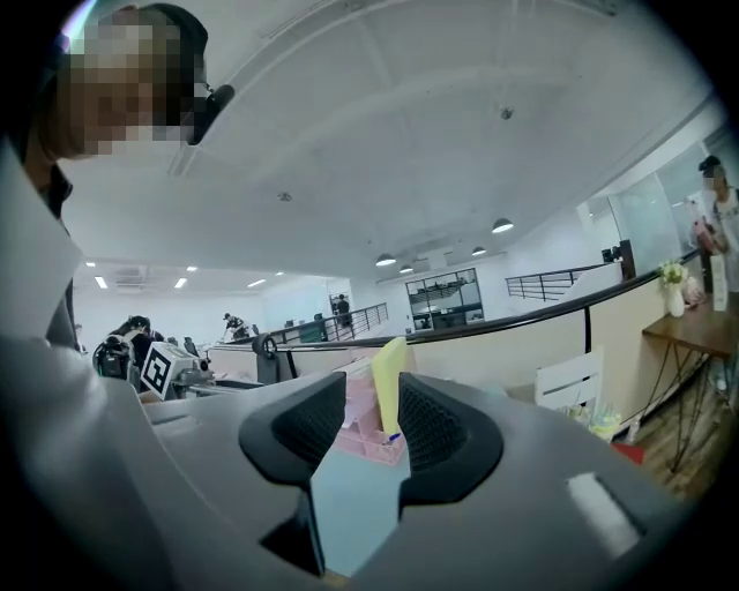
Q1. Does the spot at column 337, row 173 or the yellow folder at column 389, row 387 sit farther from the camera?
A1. The spot at column 337, row 173, by depth.

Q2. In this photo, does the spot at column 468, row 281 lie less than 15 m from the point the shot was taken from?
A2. Yes

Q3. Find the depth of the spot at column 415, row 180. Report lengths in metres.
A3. Depth: 3.279 m.

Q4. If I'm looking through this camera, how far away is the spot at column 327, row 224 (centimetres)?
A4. 409.2 cm from the camera.

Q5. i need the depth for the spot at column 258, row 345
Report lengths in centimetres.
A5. The depth is 108.9 cm.

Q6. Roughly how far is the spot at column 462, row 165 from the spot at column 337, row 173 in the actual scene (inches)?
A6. Best guess: 100.0 in.

